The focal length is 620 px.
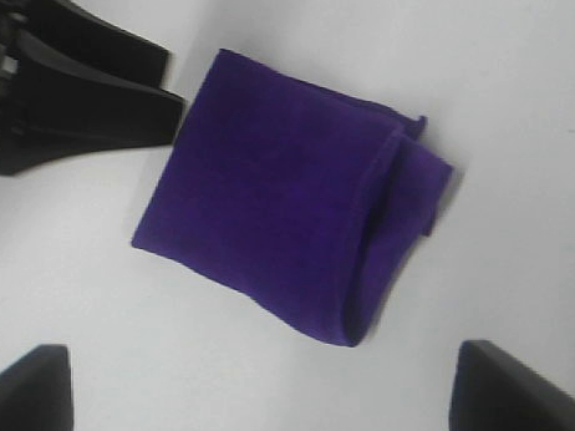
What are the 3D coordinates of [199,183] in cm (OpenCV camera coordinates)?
(-6.0, -2.2, 42.5)

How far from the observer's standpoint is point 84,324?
17.40 inches

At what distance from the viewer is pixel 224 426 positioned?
0.412 metres

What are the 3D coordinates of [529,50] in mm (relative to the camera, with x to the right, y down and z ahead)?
(160, -109, 426)

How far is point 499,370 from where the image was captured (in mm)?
104

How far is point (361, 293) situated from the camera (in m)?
0.393

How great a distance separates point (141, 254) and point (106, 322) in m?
0.054

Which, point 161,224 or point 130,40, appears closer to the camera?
point 130,40

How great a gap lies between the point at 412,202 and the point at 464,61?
0.111 m

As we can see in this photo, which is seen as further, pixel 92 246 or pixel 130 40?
pixel 92 246

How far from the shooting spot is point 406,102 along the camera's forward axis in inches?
17.04

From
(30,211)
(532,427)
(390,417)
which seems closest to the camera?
(532,427)

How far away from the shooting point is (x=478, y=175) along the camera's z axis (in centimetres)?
41.6

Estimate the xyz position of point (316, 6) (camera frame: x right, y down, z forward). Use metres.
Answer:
(0.021, -0.151, 0.458)

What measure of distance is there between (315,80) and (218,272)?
15.3 cm

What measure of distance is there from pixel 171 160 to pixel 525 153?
0.771ft

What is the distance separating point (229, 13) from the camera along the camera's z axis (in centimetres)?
46.9

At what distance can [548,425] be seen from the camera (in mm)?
88

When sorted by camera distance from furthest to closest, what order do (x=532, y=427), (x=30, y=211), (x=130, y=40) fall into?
(x=30, y=211) → (x=130, y=40) → (x=532, y=427)

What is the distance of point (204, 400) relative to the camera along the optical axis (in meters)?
0.417

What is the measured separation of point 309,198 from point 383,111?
0.256 feet

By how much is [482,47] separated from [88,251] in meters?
0.310

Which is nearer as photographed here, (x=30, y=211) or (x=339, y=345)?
(x=339, y=345)
